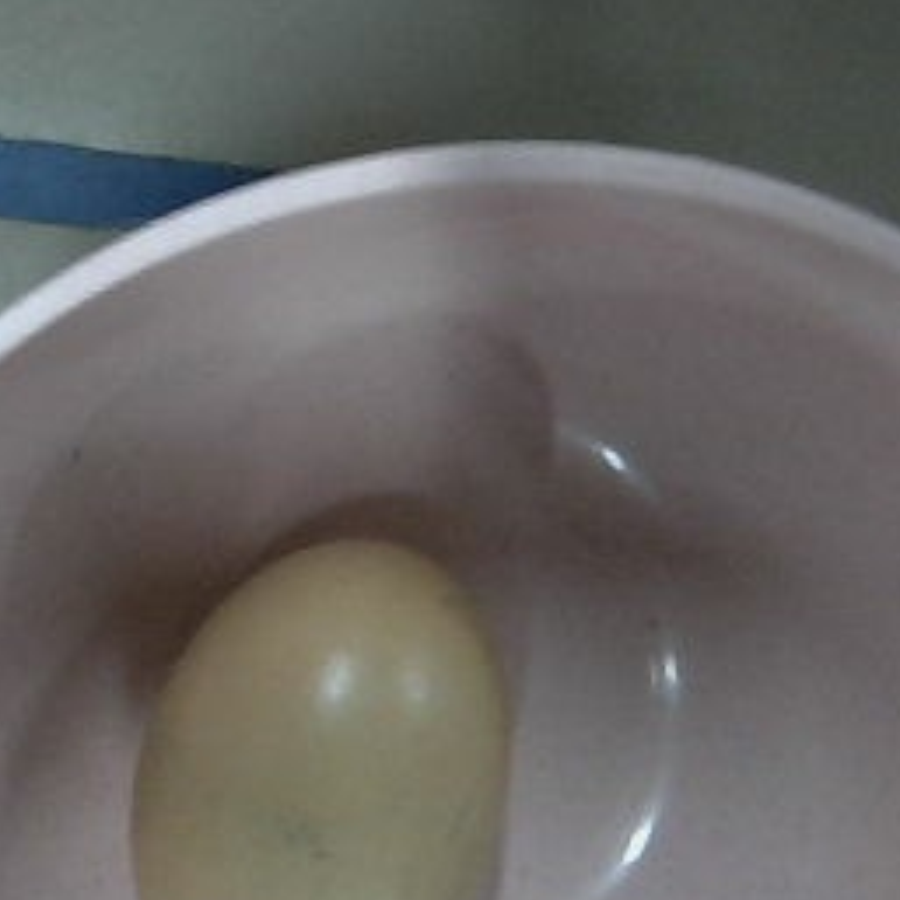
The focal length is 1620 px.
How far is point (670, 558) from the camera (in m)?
0.201
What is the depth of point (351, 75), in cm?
20.2
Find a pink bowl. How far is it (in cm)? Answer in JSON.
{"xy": [880, 649], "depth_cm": 18.6}
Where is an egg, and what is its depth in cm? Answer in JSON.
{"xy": [327, 737], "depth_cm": 17.4}
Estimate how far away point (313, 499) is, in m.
0.200
